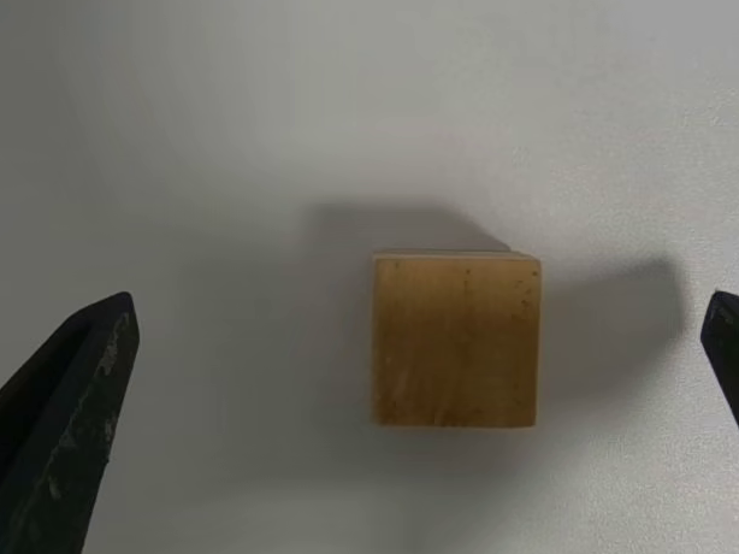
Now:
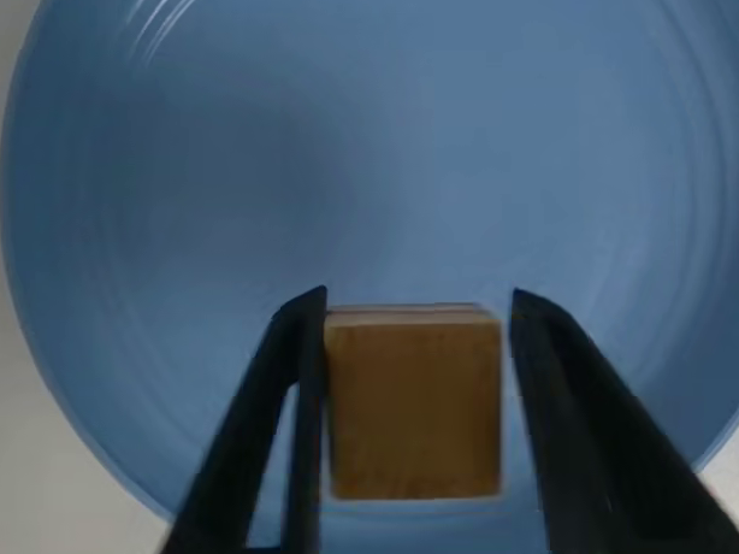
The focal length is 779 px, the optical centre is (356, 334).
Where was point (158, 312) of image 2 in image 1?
out of view
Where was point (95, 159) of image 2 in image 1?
out of view
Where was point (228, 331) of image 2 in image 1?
out of view
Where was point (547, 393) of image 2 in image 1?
on the gripper
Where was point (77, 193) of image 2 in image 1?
out of view
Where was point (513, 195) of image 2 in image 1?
out of view
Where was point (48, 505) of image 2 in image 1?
out of view
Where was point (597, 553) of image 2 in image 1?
on the gripper
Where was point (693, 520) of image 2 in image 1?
on the gripper
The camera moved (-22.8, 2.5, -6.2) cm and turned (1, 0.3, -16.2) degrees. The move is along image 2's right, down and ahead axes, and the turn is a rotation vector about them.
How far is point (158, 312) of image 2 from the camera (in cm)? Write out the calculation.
In image 1: out of view, so can't triangulate
Depth: about 22.0 cm
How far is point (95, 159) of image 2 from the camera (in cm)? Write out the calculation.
In image 1: out of view, so can't triangulate
Depth: about 21.2 cm
